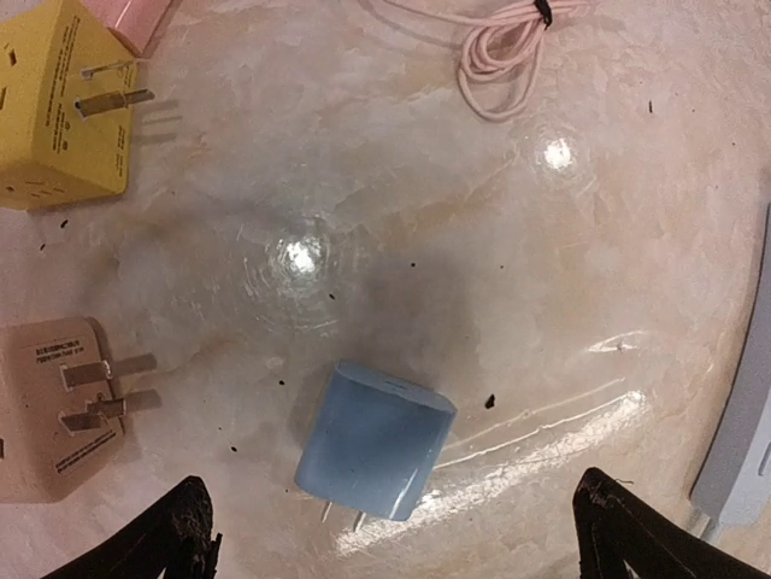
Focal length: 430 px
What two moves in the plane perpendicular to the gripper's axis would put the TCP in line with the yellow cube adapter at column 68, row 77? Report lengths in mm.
99mm to the left, then 104mm up
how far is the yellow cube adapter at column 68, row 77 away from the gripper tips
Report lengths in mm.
152mm
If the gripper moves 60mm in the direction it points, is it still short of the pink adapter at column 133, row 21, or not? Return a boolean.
true
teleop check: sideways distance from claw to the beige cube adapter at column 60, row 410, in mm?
107mm to the left
